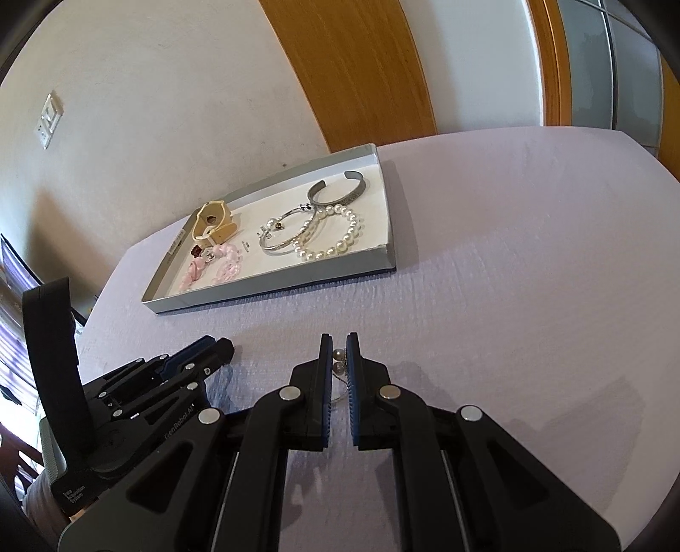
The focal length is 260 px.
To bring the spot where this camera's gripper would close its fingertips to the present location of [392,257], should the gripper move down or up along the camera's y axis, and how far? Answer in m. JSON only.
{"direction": "up", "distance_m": 0.050}

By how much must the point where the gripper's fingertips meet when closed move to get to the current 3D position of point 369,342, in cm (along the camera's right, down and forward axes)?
(1.9, 0.6, 3.4)

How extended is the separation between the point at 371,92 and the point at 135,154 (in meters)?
0.455

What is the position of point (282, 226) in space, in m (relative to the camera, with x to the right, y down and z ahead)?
(-0.061, -0.055, 0.284)

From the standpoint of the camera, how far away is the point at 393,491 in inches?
3.90

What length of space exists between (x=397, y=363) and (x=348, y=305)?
5.7cm

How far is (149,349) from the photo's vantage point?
240 millimetres

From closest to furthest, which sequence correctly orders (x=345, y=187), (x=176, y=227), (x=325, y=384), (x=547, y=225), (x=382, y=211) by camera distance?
(x=325, y=384) → (x=547, y=225) → (x=382, y=211) → (x=345, y=187) → (x=176, y=227)

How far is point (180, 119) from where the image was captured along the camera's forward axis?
1.061 feet

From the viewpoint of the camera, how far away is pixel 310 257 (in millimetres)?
222

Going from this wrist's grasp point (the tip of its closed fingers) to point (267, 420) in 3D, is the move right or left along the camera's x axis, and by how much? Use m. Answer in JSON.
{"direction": "left", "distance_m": 0.021}

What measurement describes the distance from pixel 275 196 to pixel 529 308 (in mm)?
322

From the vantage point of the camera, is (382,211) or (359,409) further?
(382,211)

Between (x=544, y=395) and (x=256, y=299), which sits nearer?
(x=544, y=395)

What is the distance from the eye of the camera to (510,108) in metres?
0.270

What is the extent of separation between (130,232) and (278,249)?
565mm

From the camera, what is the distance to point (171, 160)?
383 mm

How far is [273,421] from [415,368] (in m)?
0.100

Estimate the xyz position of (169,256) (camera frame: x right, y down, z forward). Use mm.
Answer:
(-237, -28, 313)

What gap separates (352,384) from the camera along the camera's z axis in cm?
8.4

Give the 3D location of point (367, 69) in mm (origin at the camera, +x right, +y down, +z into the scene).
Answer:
(38, -267, 259)

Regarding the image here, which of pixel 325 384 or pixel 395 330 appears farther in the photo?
pixel 395 330

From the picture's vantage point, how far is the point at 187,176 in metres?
0.413

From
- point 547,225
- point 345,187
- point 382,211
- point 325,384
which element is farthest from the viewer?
point 345,187

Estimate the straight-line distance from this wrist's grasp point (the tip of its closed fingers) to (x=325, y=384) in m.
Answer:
0.047

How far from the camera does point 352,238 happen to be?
223mm

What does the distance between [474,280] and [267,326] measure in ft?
0.519
